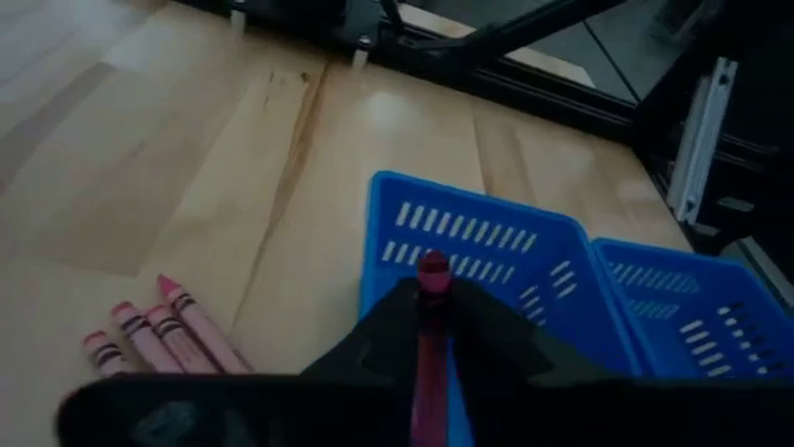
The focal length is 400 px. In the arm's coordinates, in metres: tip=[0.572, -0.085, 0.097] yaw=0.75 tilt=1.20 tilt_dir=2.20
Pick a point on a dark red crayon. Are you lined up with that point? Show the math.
Dark red crayon: at (429, 342)
Spot straight below the gripper: (436, 297)
Error right in the image ≈ -0.003 m
Error up in the image ≈ -0.015 m
Image right, in the arm's axes = (cos(yaw), sin(yaw)) = (cos(0.75), sin(0.75)) = (0.732, 0.682)
Image up, in the arm's axes = (-sin(yaw), cos(yaw)) = (-0.682, 0.732)
Move = error right × image right + error up × image up = -0.003 × (0.732, 0.682) + (-0.015) × (-0.682, 0.732) = (0.008, -0.013) m
Target = tip + move = (0.572, -0.085) + (0.008, -0.013) = (0.580, -0.098) m
Length of the move = √(0.008² + (-0.013)²) = 0.015 m
Lined up (within 0.02 m)? 0.015 < 0.02, so yes
